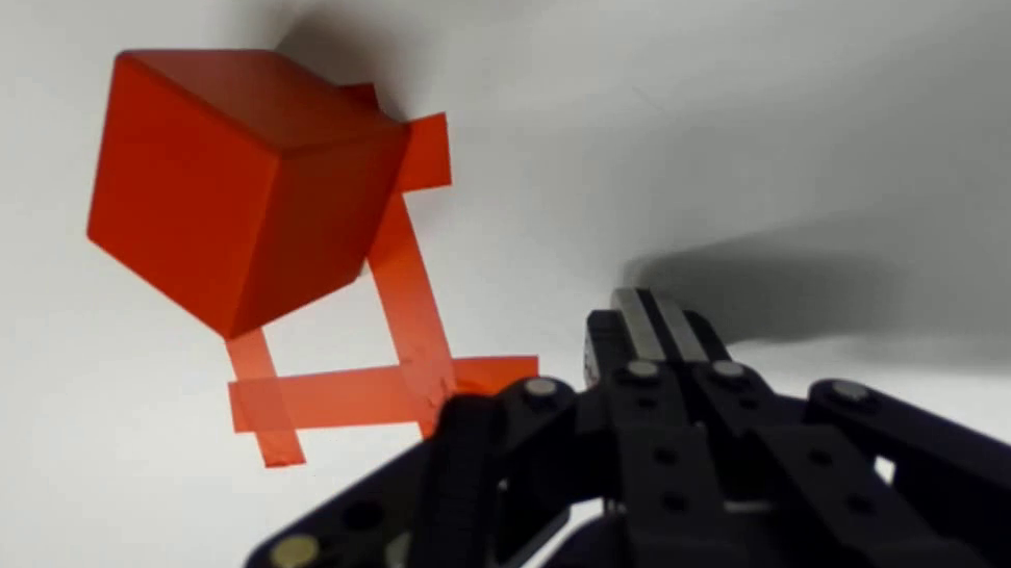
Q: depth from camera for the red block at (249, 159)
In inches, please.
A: Estimated at 5.7 inches.
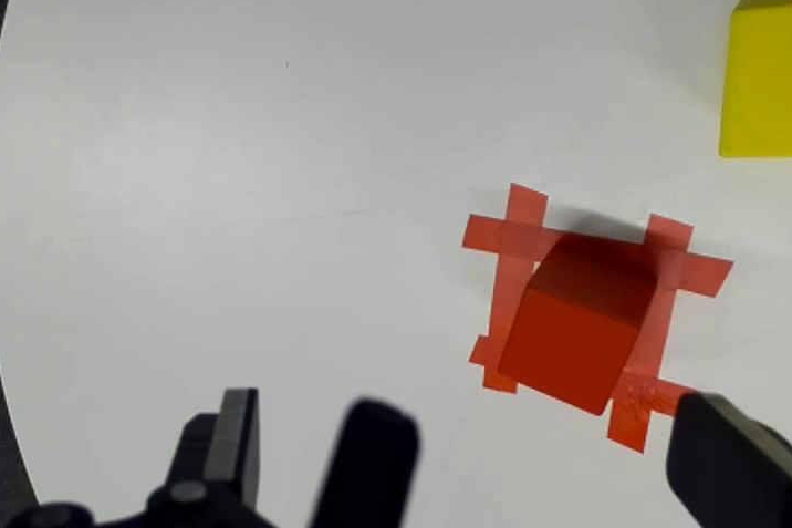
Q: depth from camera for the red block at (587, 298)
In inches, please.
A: Estimated at 12.7 inches.
